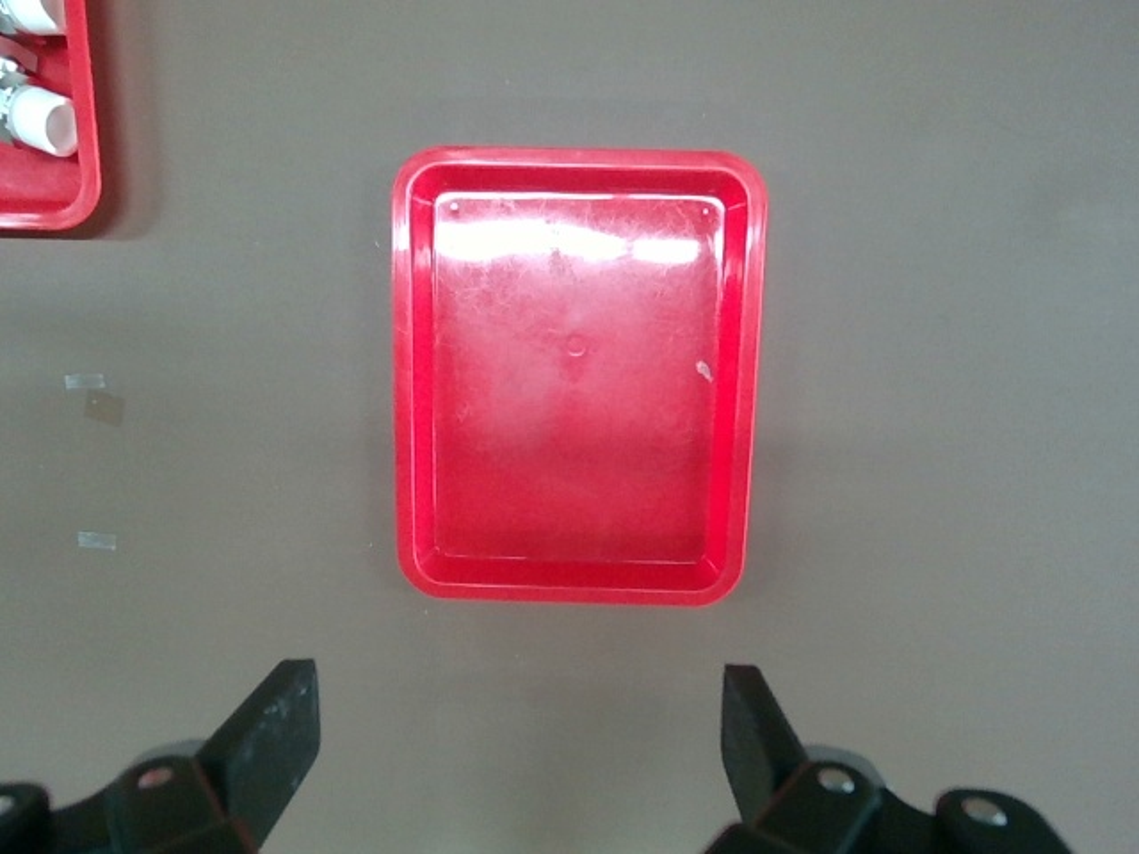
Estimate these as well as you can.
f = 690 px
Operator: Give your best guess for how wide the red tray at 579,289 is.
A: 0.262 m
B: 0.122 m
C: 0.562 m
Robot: A
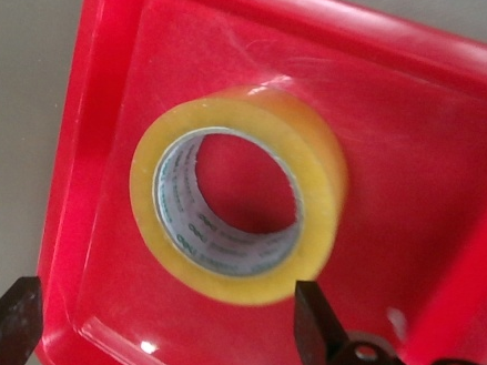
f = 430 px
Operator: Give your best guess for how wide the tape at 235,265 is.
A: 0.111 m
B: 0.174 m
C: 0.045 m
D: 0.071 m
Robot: A
